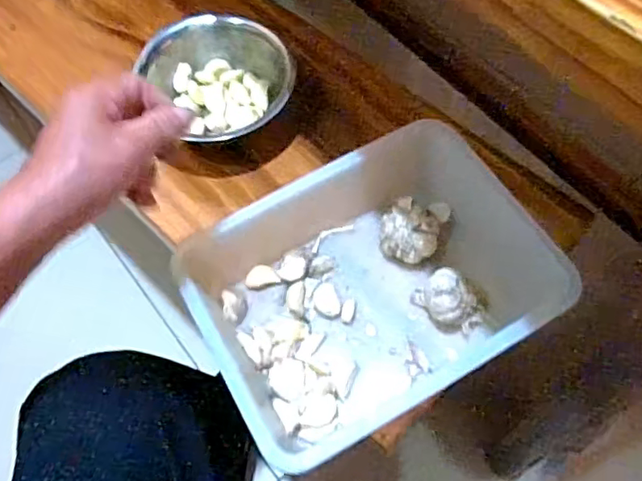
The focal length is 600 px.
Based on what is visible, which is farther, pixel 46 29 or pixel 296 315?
pixel 46 29

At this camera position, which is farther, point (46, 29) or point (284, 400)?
point (46, 29)

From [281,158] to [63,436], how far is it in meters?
0.326

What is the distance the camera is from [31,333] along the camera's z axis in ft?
3.428

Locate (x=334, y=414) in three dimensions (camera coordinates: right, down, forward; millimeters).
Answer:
(11, 139, 476)

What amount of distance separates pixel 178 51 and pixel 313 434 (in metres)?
0.406

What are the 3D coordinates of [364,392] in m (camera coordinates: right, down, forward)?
(0.036, 0.123, 0.484)

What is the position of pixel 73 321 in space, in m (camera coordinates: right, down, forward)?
(-0.445, 0.146, 1.073)

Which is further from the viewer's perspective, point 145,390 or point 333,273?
point 333,273

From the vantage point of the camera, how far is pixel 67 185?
0.336m

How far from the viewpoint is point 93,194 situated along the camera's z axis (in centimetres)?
34.8

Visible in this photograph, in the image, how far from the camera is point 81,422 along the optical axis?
1.482 ft

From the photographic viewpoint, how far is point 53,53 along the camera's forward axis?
709 mm

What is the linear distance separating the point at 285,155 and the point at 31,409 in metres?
0.330

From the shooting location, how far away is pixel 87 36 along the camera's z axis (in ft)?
2.358

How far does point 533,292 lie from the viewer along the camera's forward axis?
1.581 feet

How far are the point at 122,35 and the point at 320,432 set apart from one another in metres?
0.528

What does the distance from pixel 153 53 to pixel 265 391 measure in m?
0.369

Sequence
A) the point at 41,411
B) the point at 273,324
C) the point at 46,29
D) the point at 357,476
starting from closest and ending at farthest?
the point at 41,411, the point at 273,324, the point at 46,29, the point at 357,476

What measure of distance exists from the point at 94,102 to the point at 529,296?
35.6 centimetres

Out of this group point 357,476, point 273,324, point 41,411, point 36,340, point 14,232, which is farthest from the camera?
point 36,340

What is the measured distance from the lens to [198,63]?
24.84 inches

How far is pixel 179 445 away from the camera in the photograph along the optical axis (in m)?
0.481
